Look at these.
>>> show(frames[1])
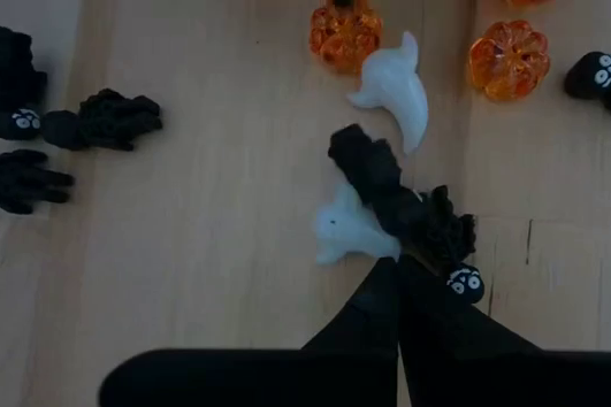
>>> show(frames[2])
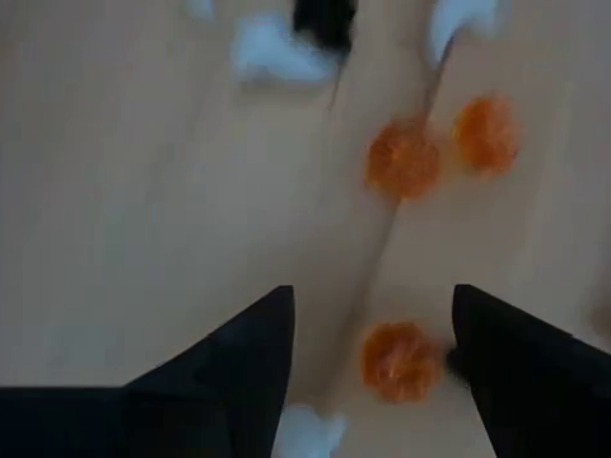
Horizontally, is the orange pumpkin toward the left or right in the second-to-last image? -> Right.
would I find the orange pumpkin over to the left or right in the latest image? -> Right.
